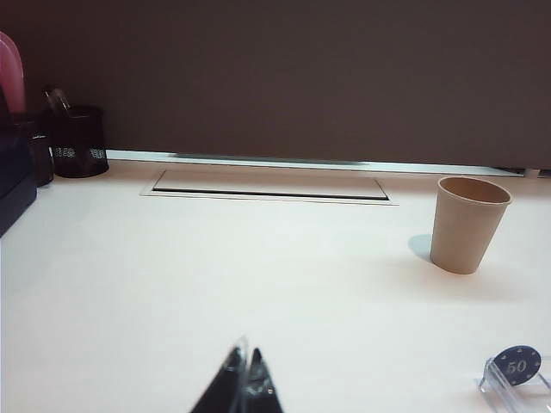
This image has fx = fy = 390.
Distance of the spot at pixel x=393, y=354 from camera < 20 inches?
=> yes
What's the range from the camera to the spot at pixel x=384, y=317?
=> 14.5 inches
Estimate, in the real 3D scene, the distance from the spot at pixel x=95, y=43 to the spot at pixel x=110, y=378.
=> 20.6 inches
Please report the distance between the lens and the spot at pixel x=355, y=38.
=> 24.3 inches
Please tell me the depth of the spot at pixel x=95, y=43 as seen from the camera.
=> 24.0 inches
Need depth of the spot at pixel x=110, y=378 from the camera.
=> 11.4 inches
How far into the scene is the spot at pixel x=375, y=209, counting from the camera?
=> 23.0 inches
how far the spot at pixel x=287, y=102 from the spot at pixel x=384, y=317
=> 16.3 inches
